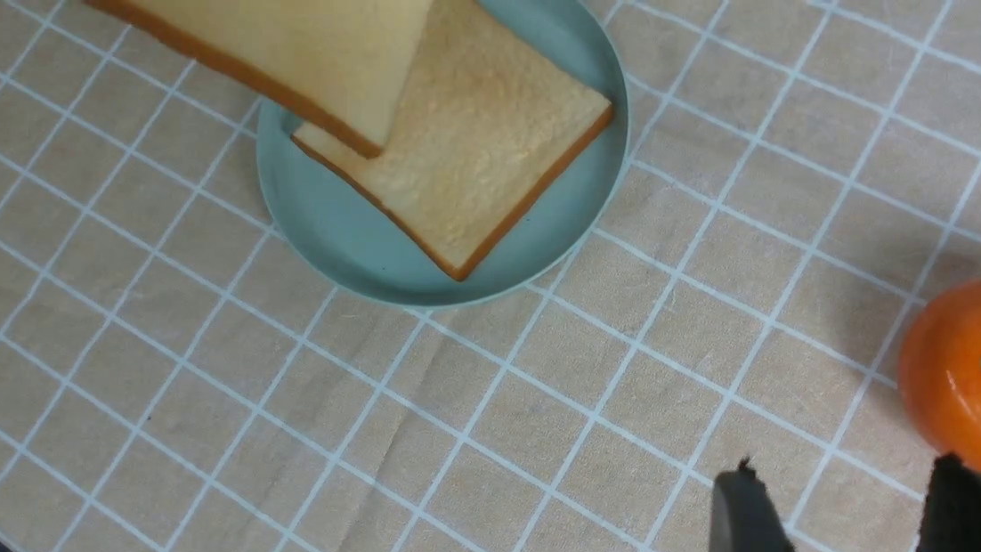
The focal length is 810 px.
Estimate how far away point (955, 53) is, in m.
0.40
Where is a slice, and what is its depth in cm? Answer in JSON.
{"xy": [498, 118], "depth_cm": 37.8}
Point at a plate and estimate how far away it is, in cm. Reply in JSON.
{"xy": [336, 228], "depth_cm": 41.6}
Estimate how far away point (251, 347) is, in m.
0.41
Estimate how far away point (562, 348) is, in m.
0.39
